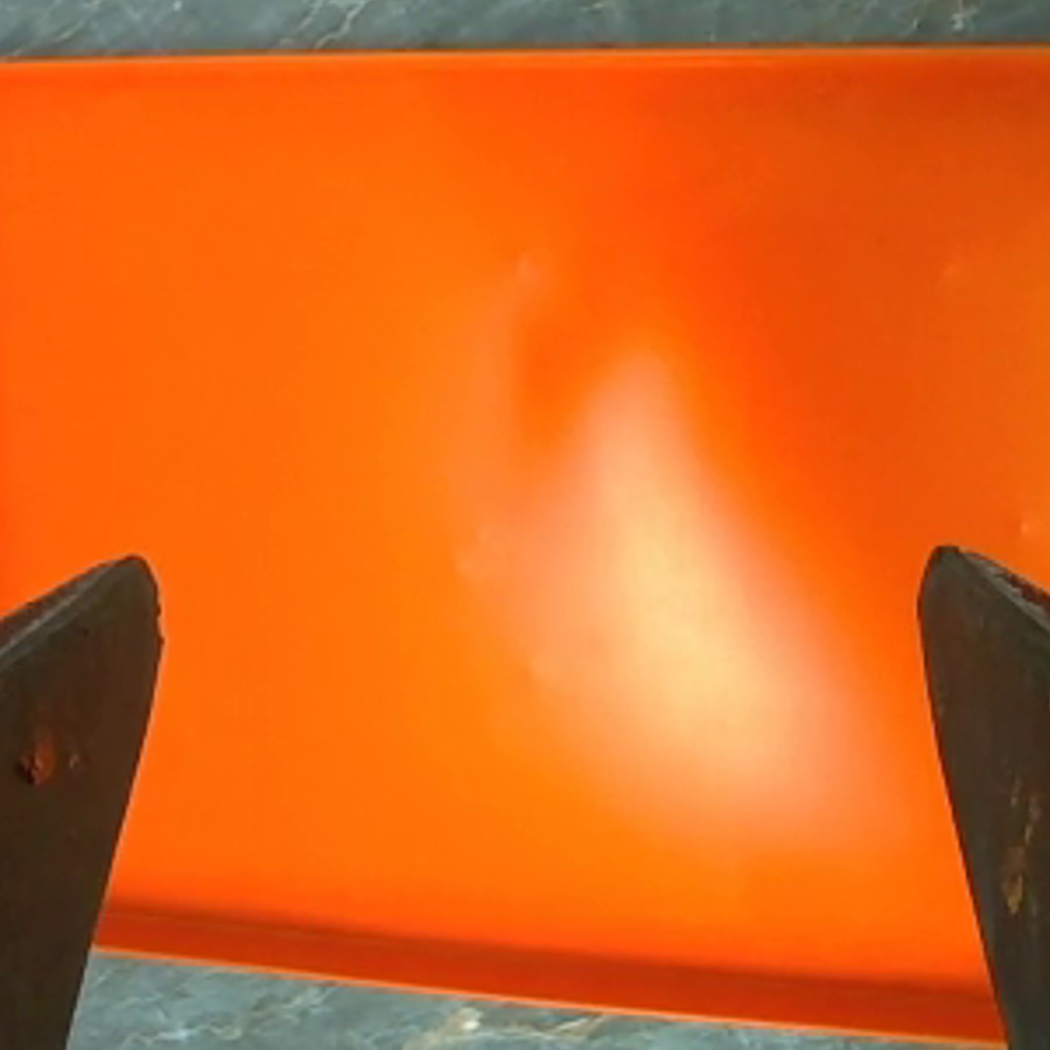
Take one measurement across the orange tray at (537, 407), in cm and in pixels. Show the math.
Real size: about 20.8 cm
Opposite edges: (722, 50), (722, 1016)
Apparent size = 1016 - 50 = 966 px
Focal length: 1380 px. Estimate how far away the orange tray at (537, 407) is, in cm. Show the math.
Depth = focal length * real size / apparent size = 1380 * 20.8 / 966 = 29.7 cm
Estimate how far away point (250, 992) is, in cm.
32.8
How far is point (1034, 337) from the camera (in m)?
0.270
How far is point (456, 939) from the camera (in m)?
0.315
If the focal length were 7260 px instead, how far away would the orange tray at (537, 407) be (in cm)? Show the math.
Depth = focal length * real size / apparent size = 7260 * 20.8 / 966 = 156.3 cm
